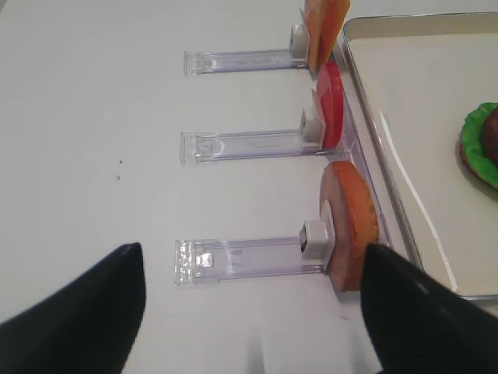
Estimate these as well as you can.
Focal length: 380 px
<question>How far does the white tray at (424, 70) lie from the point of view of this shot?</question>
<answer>Depth: 469 mm.</answer>
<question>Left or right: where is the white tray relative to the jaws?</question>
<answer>From what I can see, right.</answer>
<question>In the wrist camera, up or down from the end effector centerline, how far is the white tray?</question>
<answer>11 mm up in the tool frame.</answer>
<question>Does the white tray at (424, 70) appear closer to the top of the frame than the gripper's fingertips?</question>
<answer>Yes.</answer>
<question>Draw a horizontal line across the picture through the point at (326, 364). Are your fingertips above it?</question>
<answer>Yes.</answer>
